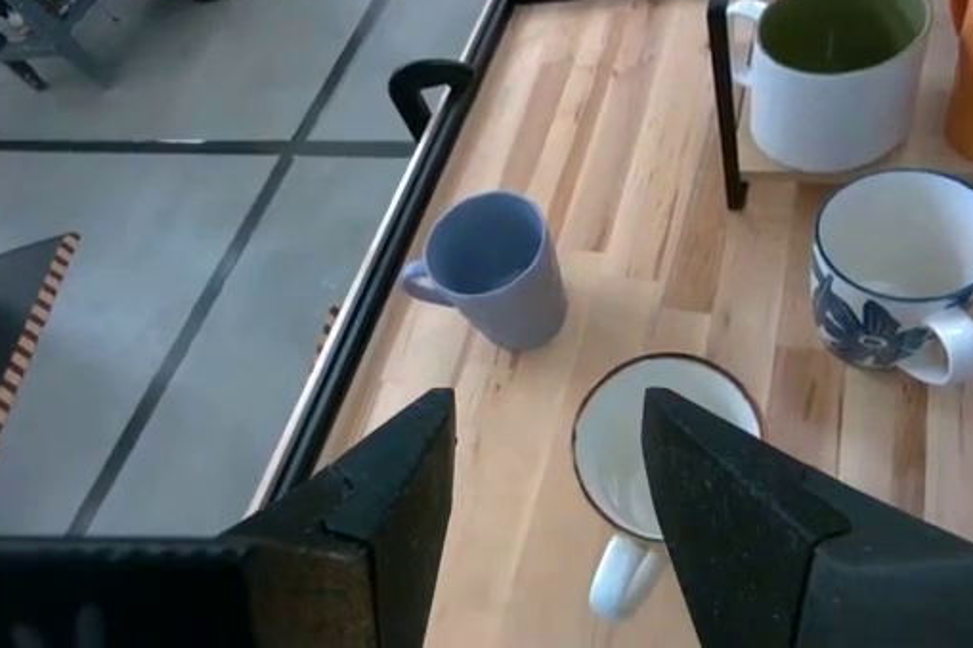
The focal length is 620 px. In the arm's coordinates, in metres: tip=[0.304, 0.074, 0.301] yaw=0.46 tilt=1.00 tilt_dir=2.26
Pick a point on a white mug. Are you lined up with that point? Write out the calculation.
White mug: pixel (614, 438)
Going straight down, the gripper lands at: (706, 638)
Error right in the picture: about -0.023 m
Error up in the picture: about 0.080 m
Picture right, in the arm's axes = (cos(yaw), sin(yaw)) = (cos(0.46), sin(0.46)) = (0.896, 0.444)
Picture up, in the arm's axes = (-sin(yaw), cos(yaw)) = (-0.444, 0.896)
Move = error right * picture right + error up * picture up = -0.023 * (0.896, 0.444) + 0.080 * (-0.444, 0.896) = (-0.056, 0.061) m
Target = tip + move = (0.304, 0.074) + (-0.056, 0.061) = (0.248, 0.135) m
Distance to move = sqrt((-0.056)^2 + 0.061^2) = 0.083 m
Lined up (within 0.02 m)? 0.083 >= 0.02, so no
